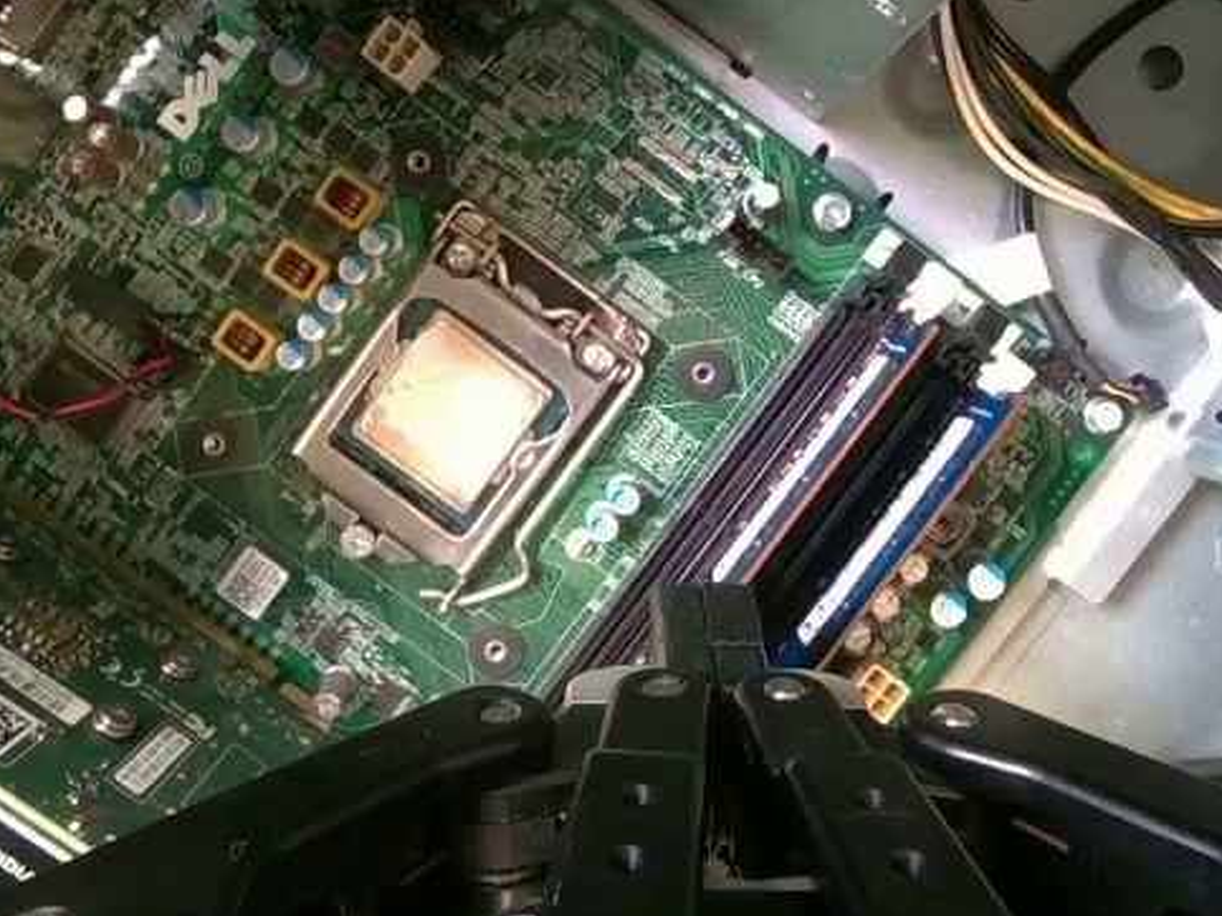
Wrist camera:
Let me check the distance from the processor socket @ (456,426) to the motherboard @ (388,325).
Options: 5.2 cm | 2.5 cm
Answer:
2.5 cm
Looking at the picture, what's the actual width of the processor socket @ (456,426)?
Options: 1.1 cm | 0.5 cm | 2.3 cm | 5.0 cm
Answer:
5.0 cm
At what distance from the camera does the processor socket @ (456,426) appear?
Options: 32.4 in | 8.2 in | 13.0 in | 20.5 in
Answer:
8.2 in
